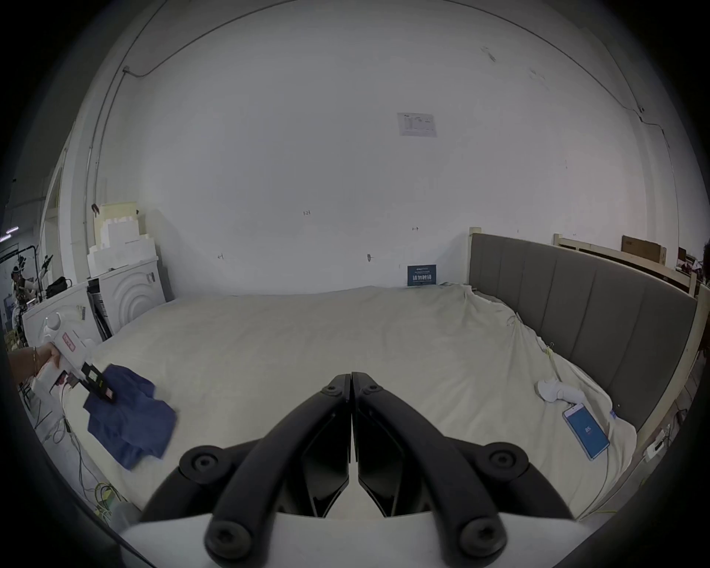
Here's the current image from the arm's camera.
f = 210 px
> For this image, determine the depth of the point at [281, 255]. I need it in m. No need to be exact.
1.20
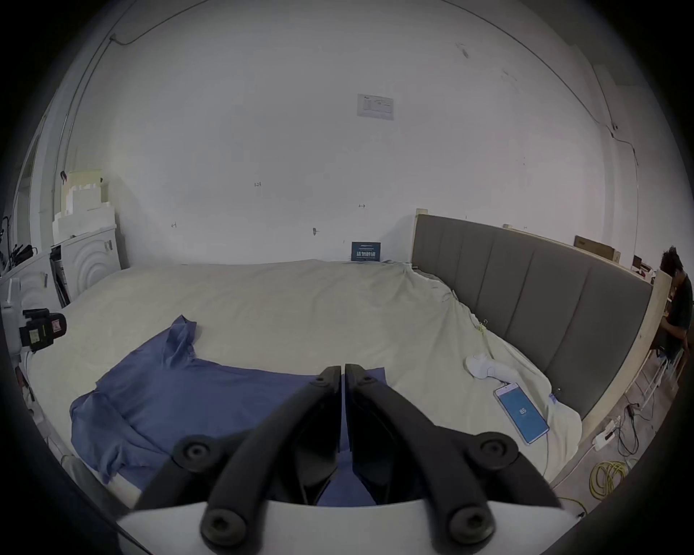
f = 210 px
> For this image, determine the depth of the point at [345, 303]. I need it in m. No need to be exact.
0.68
